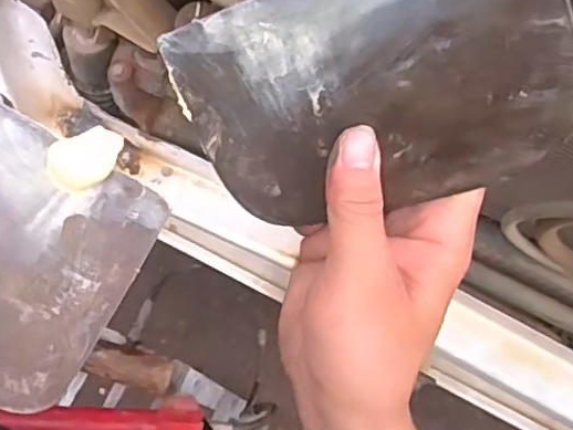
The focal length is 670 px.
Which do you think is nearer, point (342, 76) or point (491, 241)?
point (342, 76)

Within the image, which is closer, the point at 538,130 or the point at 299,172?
the point at 538,130

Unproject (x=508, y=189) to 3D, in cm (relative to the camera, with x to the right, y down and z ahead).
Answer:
(26.4, -3.3, 82.8)

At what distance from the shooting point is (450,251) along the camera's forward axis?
0.930 ft

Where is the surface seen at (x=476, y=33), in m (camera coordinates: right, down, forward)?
(0.071, -0.069, 0.253)

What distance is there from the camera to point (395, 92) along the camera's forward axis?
0.271m

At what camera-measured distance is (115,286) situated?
0.288 meters

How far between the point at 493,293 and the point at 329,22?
3.342 feet

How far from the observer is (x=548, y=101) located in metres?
0.256

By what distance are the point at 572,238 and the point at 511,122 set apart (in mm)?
688

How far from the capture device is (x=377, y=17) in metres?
0.260

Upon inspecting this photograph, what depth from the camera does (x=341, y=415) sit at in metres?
0.288

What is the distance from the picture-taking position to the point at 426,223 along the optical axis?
0.936ft

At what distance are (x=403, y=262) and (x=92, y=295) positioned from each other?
13.2cm

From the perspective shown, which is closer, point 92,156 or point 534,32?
point 534,32

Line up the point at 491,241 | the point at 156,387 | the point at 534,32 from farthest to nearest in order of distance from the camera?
the point at 156,387 > the point at 491,241 > the point at 534,32

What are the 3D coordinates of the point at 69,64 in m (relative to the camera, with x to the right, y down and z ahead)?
(-0.365, -0.252, 1.074)

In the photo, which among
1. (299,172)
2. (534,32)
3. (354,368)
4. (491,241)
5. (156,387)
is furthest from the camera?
(156,387)

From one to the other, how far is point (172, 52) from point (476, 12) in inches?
5.02

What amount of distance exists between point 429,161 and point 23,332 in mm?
187

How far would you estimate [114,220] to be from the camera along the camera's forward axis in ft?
0.937

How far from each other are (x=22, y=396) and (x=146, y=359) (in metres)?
0.836

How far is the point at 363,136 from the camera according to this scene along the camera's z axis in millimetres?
278
